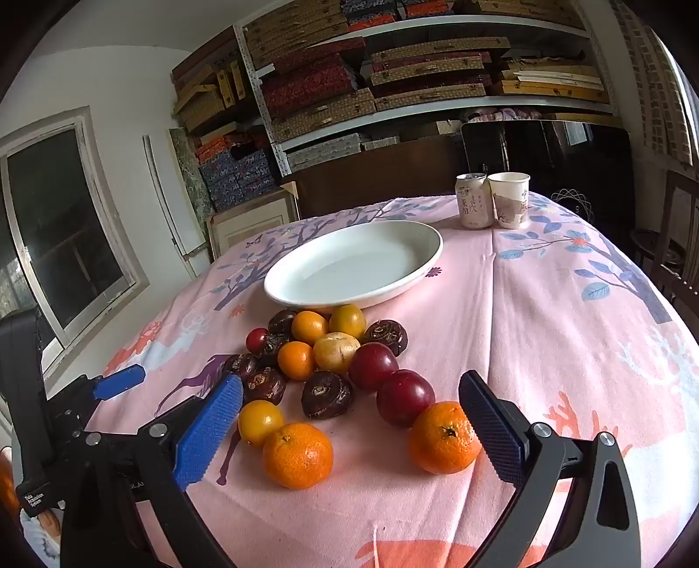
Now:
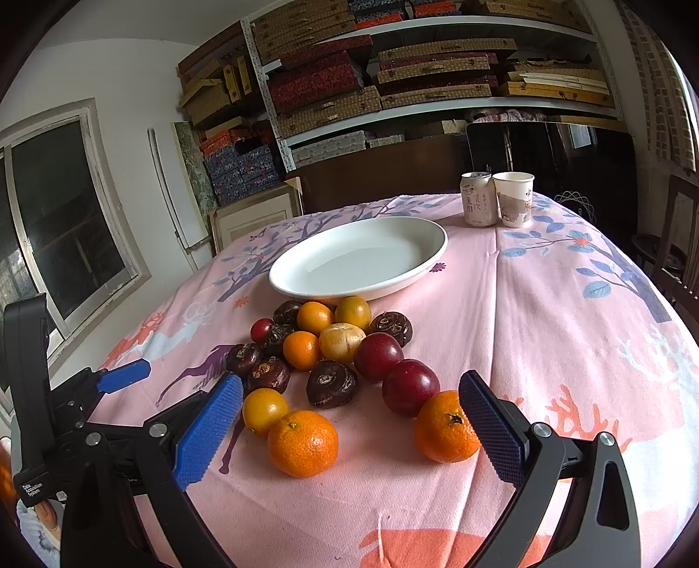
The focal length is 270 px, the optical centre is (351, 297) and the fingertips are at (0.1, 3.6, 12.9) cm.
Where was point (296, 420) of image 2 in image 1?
[290, 433]
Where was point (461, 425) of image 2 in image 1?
[455, 438]
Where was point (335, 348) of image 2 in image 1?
[329, 358]
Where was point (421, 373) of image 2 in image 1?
[415, 384]
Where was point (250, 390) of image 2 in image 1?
[246, 402]
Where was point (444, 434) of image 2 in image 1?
[438, 447]
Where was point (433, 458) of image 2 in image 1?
[428, 470]
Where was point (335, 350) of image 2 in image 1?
[329, 360]
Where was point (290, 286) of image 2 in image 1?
[284, 295]
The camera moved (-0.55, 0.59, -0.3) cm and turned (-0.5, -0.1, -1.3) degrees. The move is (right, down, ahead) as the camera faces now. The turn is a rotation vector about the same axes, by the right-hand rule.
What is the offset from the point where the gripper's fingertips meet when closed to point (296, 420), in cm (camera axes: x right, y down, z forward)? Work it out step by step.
Match in image 1: (290, 433)
Lens distortion: too large to triangulate
Depth by eye ≈ 15.4 cm
Right of the camera ≈ -3.4 cm
Down from the camera ≈ 7.7 cm
From the fingertips = (right, down, depth) - fingertips = (-3.4, 7.7, 15.4) - (0.1, 3.6, 12.9) = (-3.5, 4.1, 2.5) cm
Would closing now pinch that exact spot? no
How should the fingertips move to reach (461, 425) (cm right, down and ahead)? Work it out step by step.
Match in image 1: (455, 438)
Lens distortion: too large to triangulate
Depth by eye ≈ 12.4 cm
Right of the camera ≈ 5.9 cm
Down from the camera ≈ 6.8 cm
From the fingertips = (right, down, depth) - fingertips = (5.9, 6.8, 12.4) - (0.1, 3.6, 12.9) = (5.8, 3.2, -0.5) cm
Would closing now pinch that exact spot? no
